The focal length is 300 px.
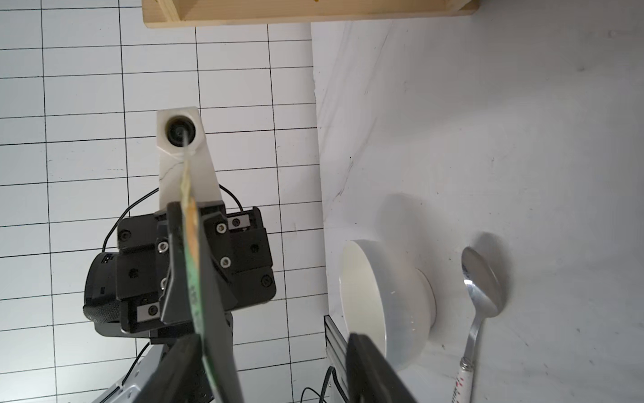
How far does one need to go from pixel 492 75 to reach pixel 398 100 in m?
0.126

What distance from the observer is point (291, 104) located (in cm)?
70.2

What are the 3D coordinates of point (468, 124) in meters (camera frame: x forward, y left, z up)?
(0.246, -0.108, 0.055)

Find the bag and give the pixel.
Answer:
(200,297)

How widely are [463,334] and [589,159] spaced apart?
0.160 metres

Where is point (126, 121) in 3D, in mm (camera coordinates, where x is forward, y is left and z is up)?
(603, 435, 165)

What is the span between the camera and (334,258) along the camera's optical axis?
637 mm

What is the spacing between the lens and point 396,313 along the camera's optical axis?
269mm

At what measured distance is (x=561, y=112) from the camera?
18.2 centimetres

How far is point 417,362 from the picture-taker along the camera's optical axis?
0.353m

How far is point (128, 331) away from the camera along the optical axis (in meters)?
0.172

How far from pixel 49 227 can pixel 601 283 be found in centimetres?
81.8

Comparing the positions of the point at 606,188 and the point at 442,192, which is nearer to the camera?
the point at 606,188

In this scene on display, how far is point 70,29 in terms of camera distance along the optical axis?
22.26 inches

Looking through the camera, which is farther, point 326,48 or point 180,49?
point 180,49

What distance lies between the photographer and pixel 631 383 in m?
0.169

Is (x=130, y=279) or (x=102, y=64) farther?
(x=102, y=64)

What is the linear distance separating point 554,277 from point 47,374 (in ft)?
2.817
